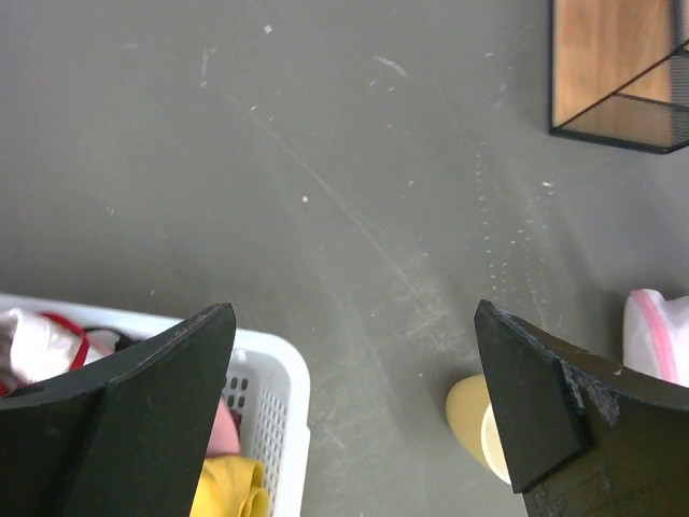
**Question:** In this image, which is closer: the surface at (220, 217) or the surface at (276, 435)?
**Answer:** surface at (276, 435)

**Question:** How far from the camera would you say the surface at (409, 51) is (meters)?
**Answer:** 0.468

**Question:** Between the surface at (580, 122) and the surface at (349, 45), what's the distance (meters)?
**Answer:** 0.267

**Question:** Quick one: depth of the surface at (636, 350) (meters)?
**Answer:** 0.397

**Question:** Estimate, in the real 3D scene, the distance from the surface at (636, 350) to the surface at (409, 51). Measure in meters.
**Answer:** 0.387

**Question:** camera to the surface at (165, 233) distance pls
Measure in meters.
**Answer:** 0.396

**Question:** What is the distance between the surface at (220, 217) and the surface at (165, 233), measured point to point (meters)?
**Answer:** 0.053

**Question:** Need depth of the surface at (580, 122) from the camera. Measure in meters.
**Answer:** 0.458

